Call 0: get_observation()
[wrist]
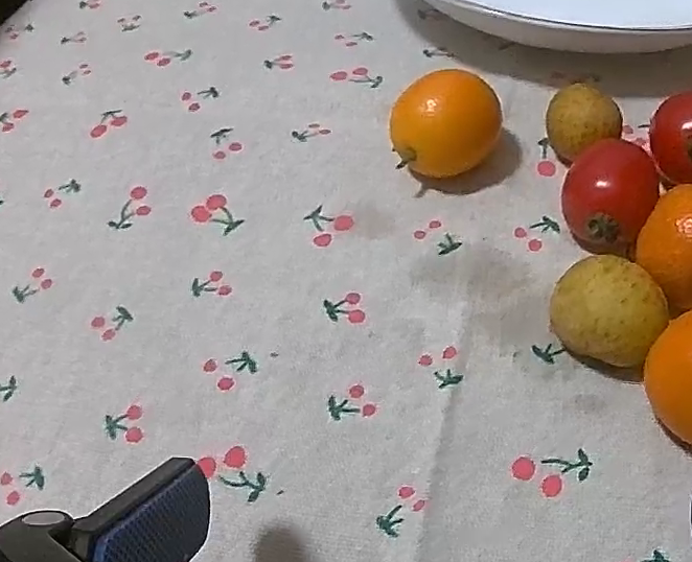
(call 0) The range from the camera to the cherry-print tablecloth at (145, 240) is 0.24m.
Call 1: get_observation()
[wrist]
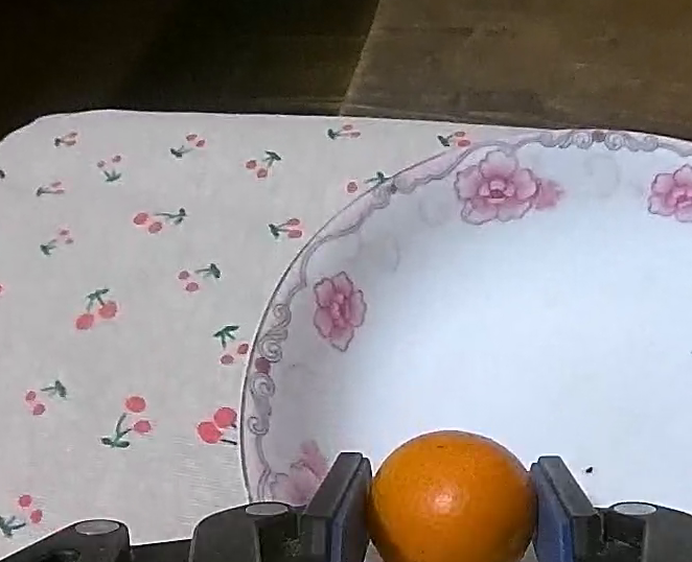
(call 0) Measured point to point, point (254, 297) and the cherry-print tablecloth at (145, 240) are 0.04m apart.
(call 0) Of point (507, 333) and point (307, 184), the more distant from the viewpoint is point (307, 184).
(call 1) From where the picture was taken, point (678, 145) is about 0.22m away.
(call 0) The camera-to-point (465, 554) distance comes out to 0.17m.
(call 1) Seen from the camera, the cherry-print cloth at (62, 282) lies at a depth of 0.25m.
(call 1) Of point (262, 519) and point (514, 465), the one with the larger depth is point (514, 465).
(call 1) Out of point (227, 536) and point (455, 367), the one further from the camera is point (455, 367).
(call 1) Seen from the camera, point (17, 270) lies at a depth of 0.26m.
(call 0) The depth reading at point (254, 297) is 0.22m.
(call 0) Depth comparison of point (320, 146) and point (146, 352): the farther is point (320, 146).
